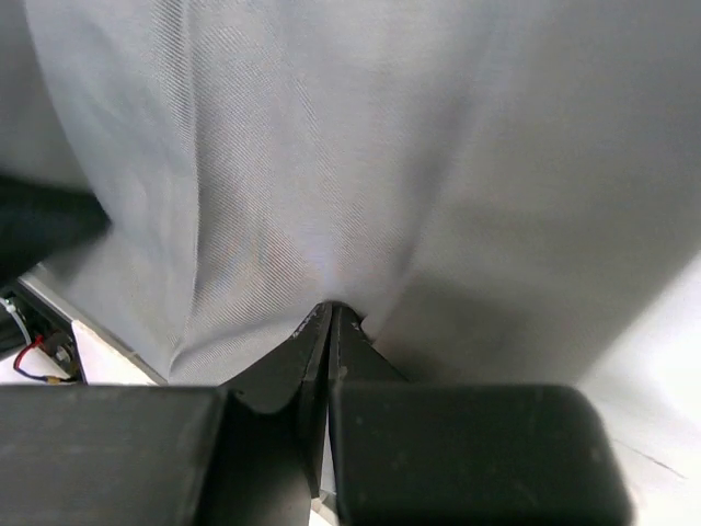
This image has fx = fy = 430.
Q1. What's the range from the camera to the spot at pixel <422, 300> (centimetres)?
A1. 14.9 centimetres

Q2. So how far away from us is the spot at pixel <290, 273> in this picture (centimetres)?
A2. 16.7 centimetres

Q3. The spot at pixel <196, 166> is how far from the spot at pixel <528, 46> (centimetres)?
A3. 12.3 centimetres

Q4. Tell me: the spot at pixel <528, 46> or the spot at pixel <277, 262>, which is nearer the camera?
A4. The spot at pixel <528, 46>

